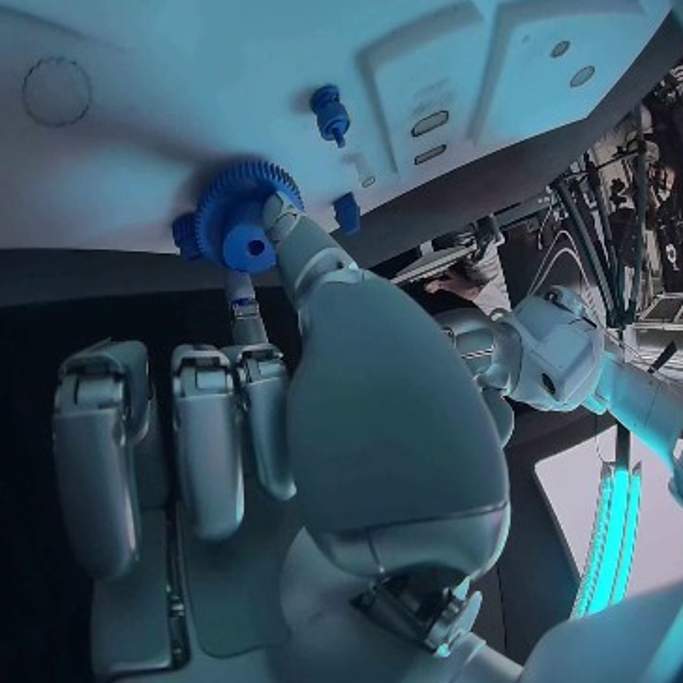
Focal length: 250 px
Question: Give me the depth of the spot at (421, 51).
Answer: approx. 71 millimeters

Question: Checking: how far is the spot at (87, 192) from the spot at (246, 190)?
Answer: approx. 78 millimeters

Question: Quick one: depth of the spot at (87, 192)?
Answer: approx. 64 millimeters

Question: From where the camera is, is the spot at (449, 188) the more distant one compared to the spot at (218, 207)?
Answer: yes

